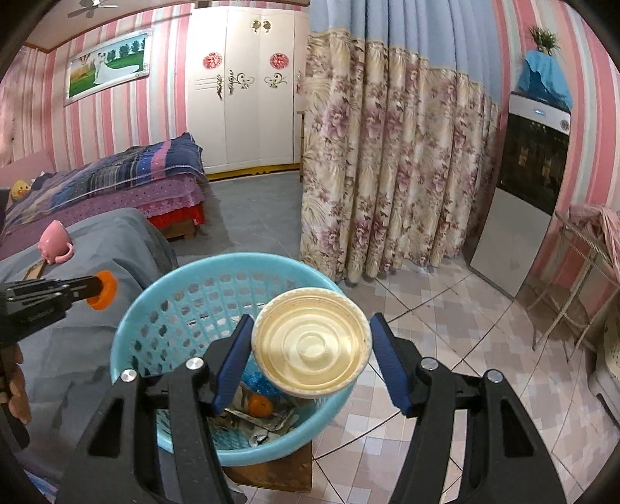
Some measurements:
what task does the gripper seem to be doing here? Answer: Putting a lid into a basket
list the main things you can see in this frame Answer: A cream lid in the gripper, a light blue plastic basket, a second gripper at the left, a bed, a white wardrobe, a floral curtain, a framed picture, a tall appliance with a plant on top, and a metal stand.
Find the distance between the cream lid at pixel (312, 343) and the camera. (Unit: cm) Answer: Depth: 11.3 centimeters.
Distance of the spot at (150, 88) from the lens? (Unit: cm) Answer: The depth is 190.4 centimeters.
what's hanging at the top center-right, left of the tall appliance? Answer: It's a floral curtain with a blue band along the top.
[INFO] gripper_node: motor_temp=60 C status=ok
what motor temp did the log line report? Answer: The log reports a motor temp of 60 C.
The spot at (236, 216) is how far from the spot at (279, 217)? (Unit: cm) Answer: Looks like 31.5 centimeters.
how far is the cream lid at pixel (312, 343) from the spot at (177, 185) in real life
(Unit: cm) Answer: Close to 126.6 centimeters.
